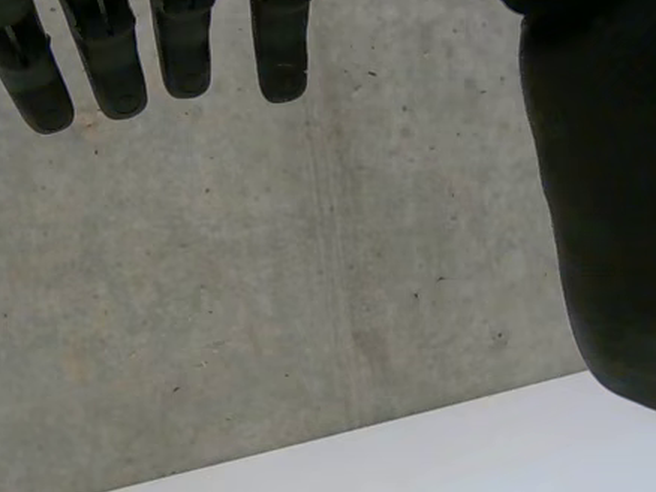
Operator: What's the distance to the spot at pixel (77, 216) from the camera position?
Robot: The distance from the camera to the spot at pixel (77, 216) is 616 millimetres.
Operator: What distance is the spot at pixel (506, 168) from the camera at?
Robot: The distance between the lens and the spot at pixel (506, 168) is 771 millimetres.
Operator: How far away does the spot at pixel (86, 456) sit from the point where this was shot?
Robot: Judging by eye, the spot at pixel (86, 456) is 632 millimetres from the camera.
